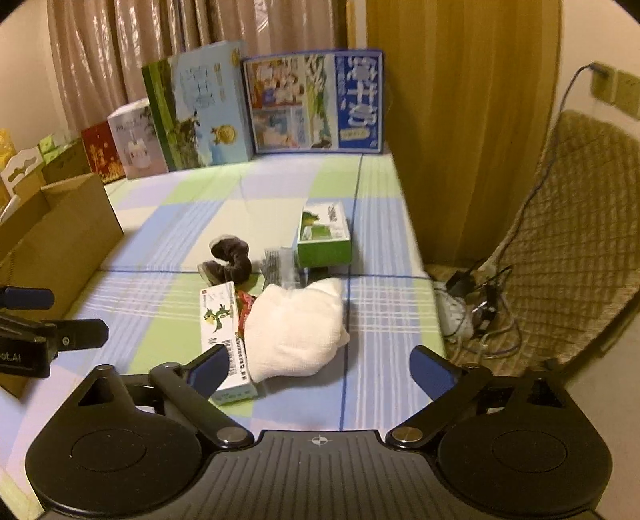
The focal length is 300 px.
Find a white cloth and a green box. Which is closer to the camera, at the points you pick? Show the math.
White cloth: at (294, 329), depth ≈ 24.4 cm
Green box: at (323, 232), depth ≈ 32.8 cm
Compare the depths: 24.4 < 32.8
Closer to the camera: white cloth
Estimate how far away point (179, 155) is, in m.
0.584
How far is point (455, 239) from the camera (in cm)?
85.5
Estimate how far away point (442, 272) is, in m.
0.744
